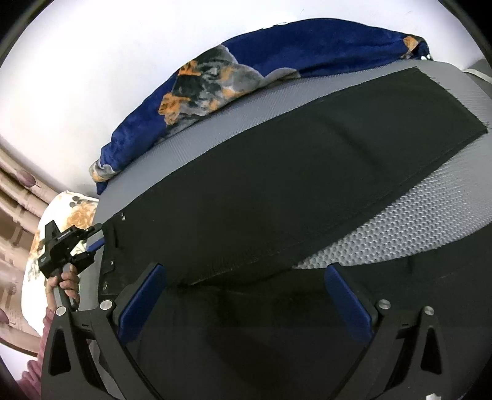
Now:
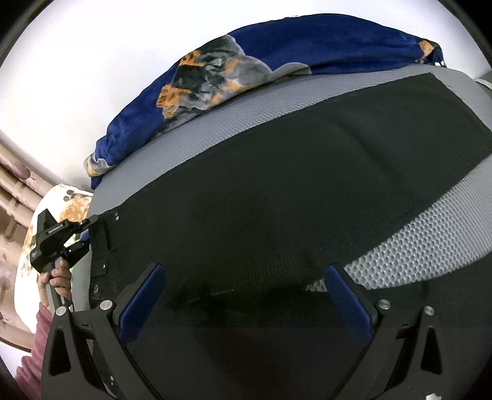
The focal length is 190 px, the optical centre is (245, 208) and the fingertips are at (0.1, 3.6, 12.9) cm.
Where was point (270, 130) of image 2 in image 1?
[265, 132]
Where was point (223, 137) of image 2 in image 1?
[221, 140]
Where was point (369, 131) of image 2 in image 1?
[354, 125]
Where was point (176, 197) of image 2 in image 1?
[180, 195]
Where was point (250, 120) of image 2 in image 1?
[245, 123]
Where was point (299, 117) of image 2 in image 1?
[290, 118]
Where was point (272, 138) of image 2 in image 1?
[265, 138]
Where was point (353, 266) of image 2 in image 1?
[339, 244]
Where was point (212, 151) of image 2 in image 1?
[212, 153]
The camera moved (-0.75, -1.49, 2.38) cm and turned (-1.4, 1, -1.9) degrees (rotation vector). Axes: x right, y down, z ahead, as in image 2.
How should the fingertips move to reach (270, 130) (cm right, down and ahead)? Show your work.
Same point in image 1: (265, 132)
Lens distortion: small
With the camera's turn undone = (265, 132) rotated by (1.4, -1, 1.9) degrees = (264, 127)
Parallax in x = 264 - 270 = -6 px, too small to triangulate
Depth by eye ≈ 23.3 cm
Right of the camera ≈ 3.4 cm
Down from the camera ≈ -10.2 cm
Offset = (right, down, depth) - fingertips = (3.4, -10.2, 23.3) - (0.1, 3.6, 12.9) = (3.3, -13.8, 10.4) cm
If I closed now, would that point be between the fingertips? no
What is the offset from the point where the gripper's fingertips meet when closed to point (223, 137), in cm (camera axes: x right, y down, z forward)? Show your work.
Same point in image 1: (221, 140)
Lens distortion: small
With the camera's turn undone = (221, 140) rotated by (1.4, -1, 1.9) degrees = (220, 134)
Parallax in x = 220 - 223 = -3 px, too small to triangulate
Depth by eye ≈ 27.5 cm
Right of the camera ≈ -3.3 cm
Down from the camera ≈ -10.8 cm
Offset = (right, down, depth) - fingertips = (-3.3, -10.8, 27.5) - (0.1, 3.6, 12.9) = (-3.4, -14.4, 14.6) cm
If I closed now, would that point be between the fingertips? no
